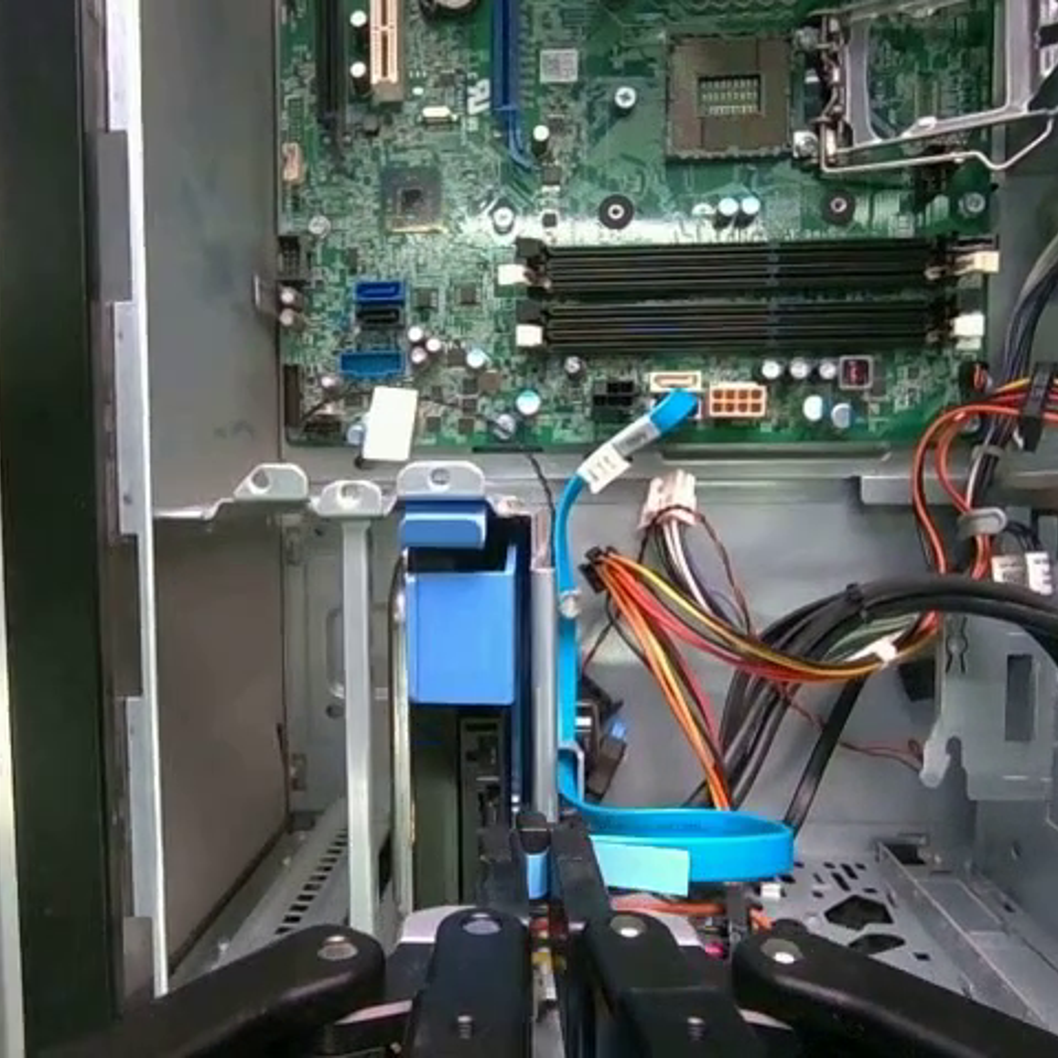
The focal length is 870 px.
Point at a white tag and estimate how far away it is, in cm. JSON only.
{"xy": [391, 419], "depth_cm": 25.8}
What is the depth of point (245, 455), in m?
0.293
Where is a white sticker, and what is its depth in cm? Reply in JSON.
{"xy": [556, 60], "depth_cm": 30.3}
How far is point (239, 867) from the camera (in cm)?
27.0
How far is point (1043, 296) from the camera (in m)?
0.282
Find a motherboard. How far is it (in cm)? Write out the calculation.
Position in the image: (567, 210)
Edges: (281, 224), (990, 224)
Apparent size = 990 − 281 = 709 px
Actual size ≈ 24.6 cm
Depth = focal length × actual size ÷ apparent size = 870 × 24.6 ÷ 709 = 30.2 cm
